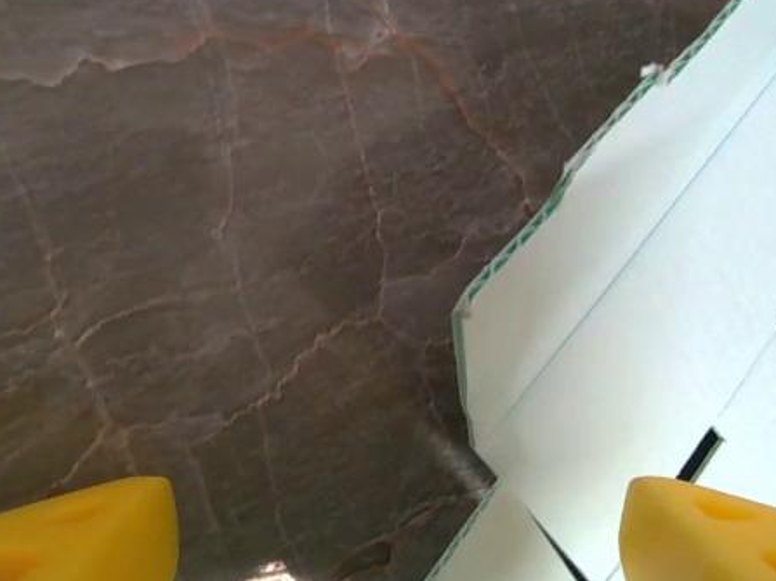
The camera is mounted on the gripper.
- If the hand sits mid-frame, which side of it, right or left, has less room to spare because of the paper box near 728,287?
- Right.
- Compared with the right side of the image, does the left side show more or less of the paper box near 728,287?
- Less.
